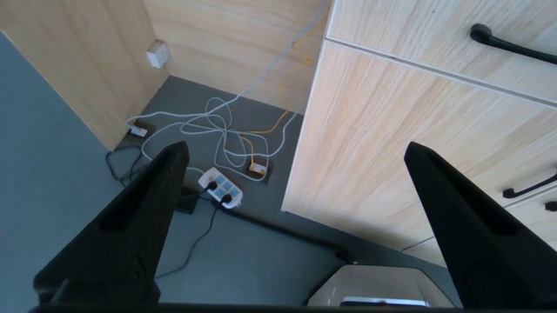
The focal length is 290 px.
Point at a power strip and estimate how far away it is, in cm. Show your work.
Pixel: (227, 188)
Edges: (214, 197), (229, 180)
Span in the image = √((229 - 214)² + (197 - 180)²) = 23 px
Actual span ≈ 7.8 cm
Depth = focal length × actual span / span in the image = 290 × 7.8 / 23 = 98.3 cm
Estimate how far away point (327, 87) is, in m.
0.469
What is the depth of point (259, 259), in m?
0.944
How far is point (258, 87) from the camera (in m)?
1.142
